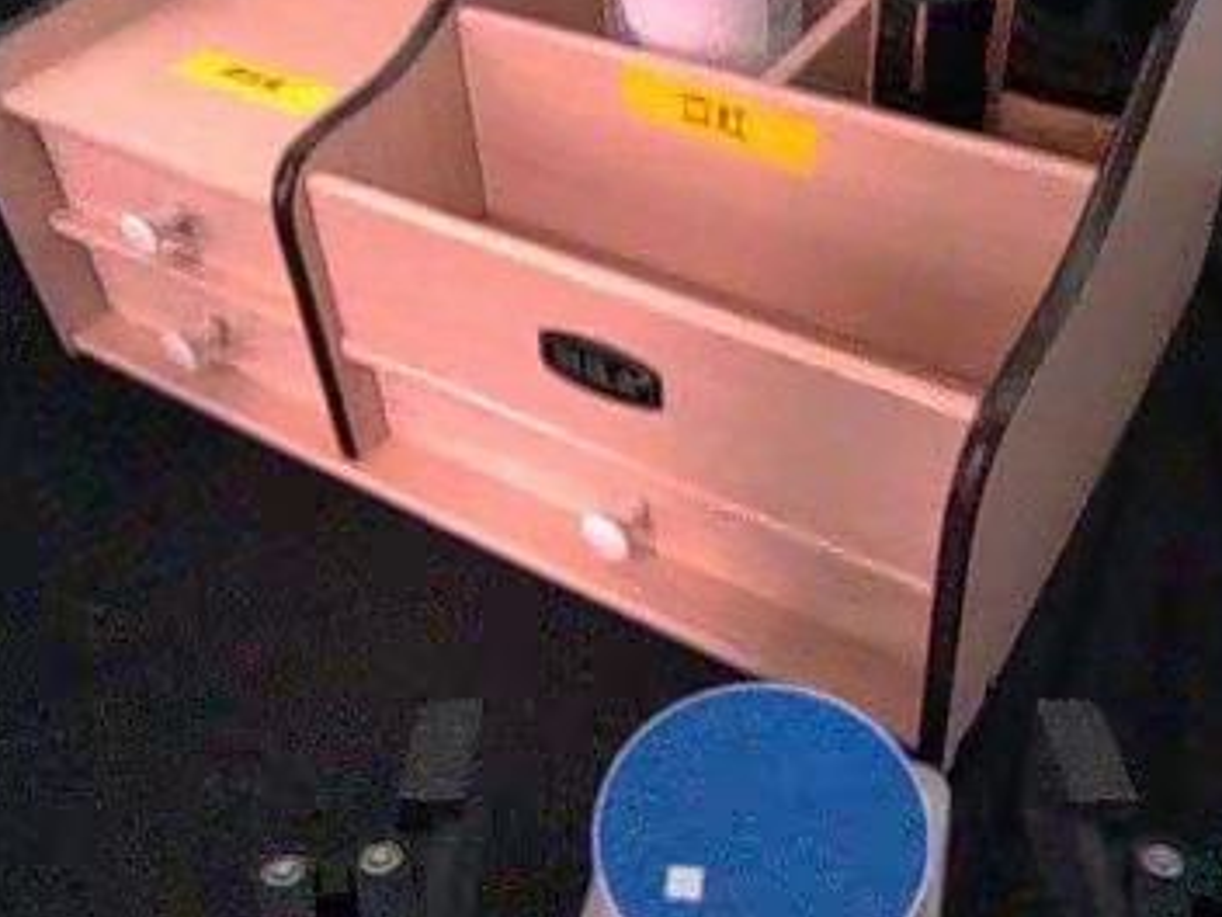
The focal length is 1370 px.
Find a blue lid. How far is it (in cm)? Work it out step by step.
Pixel: (762, 821)
Endpoints: (595, 837), (925, 837)
Size in the image = 925 - 595 = 330 px
True size ≈ 4.9 cm
Depth = focal length * true size / size in the image = 1370 * 4.9 / 330 = 20.3 cm
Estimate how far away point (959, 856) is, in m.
0.272
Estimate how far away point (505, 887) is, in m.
0.270
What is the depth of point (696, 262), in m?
0.335
